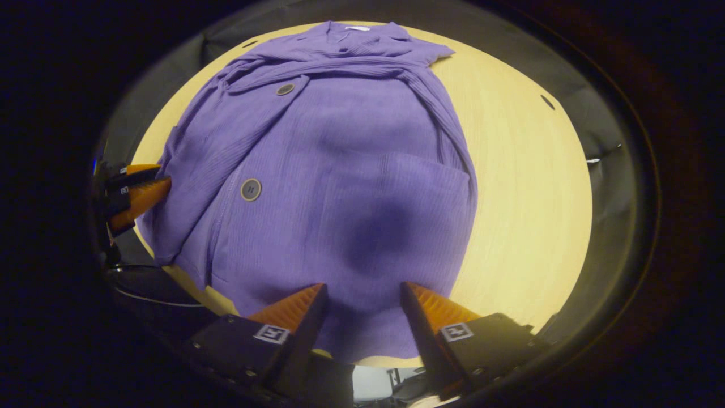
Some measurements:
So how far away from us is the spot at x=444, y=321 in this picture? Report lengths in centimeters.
The spot at x=444, y=321 is at a depth of 7.7 cm.
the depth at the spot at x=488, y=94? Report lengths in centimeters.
The estimated depth of the spot at x=488, y=94 from the camera is 17.0 cm.
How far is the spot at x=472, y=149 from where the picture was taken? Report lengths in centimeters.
Relative to the camera, the spot at x=472, y=149 sits at a depth of 14.8 cm.
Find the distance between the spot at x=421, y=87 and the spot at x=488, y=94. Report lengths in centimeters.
Going straight from the spot at x=421, y=87 to the spot at x=488, y=94 covers 14.3 cm.
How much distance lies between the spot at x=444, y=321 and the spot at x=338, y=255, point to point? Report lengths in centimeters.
As the crow flies, the spot at x=444, y=321 to the spot at x=338, y=255 is 8.4 cm.
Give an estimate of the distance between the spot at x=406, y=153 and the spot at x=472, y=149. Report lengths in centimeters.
The straight-line distance between the spot at x=406, y=153 and the spot at x=472, y=149 is 7.8 cm.
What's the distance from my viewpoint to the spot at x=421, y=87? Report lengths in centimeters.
The spot at x=421, y=87 is at a depth of 13.8 cm.
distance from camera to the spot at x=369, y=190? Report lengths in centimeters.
From where the picture was taken, the spot at x=369, y=190 is about 12.6 cm away.
